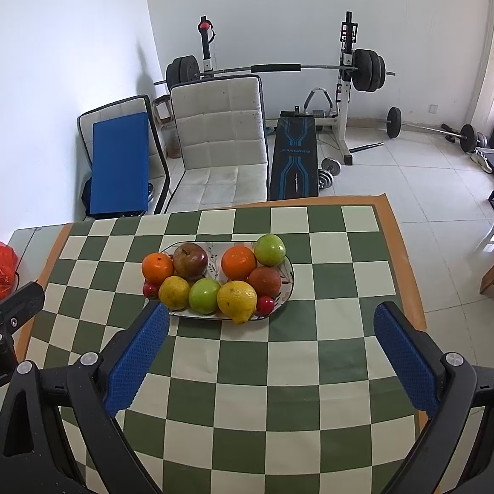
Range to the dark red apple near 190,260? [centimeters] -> 43.3 centimeters
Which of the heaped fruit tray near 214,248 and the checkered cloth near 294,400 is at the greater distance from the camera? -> the heaped fruit tray
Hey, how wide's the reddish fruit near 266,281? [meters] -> 0.054 meters
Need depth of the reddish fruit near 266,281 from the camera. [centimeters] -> 40.6 centimeters
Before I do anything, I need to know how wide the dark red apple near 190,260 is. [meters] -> 0.062 meters
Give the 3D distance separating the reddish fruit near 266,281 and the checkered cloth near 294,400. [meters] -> 0.195 meters
